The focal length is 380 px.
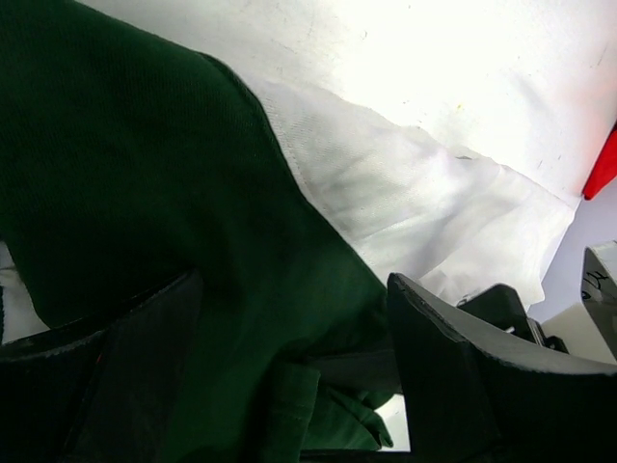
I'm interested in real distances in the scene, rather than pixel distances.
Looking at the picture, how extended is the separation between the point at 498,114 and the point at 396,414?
302 mm

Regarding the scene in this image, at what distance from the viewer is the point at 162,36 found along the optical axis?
4.45 inches

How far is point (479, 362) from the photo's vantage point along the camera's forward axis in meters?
0.070

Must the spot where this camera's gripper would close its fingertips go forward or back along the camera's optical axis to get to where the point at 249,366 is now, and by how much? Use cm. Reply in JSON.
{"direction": "forward", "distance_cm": 3.2}

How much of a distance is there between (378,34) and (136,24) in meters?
0.110

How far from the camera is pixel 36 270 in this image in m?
0.107

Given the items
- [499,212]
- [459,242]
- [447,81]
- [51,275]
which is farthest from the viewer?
[499,212]

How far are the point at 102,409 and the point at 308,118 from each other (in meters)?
0.112

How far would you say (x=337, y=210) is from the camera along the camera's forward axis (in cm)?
17.1

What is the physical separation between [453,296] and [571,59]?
0.246 m

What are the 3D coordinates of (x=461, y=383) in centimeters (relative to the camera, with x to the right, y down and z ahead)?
(3.2, 3.1, 7.7)

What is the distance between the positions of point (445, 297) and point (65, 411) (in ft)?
1.096

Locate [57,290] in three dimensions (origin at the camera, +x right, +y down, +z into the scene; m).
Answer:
(-0.075, 0.017, 0.113)

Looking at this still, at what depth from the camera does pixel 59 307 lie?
0.378 ft

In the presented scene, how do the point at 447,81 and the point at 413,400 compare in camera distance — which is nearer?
the point at 413,400

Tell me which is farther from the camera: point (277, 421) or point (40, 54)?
point (277, 421)

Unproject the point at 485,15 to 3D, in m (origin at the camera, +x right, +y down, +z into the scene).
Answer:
(0.108, -0.132, 0.226)

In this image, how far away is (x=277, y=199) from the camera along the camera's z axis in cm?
15.0

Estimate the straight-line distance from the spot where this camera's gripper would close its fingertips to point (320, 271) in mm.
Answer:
40

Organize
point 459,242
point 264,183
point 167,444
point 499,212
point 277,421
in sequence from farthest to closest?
point 499,212
point 459,242
point 277,421
point 167,444
point 264,183

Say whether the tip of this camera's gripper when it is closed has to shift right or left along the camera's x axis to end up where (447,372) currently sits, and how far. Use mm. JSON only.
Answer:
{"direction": "right", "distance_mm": 38}

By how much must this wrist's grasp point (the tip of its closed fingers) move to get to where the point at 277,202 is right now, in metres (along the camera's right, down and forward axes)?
(-0.006, -0.030, 0.001)

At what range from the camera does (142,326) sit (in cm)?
9.9

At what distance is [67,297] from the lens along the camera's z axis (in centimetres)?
11.5

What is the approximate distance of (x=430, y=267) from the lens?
28.2cm

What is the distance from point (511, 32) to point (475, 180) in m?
0.102

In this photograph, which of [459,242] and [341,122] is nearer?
[341,122]
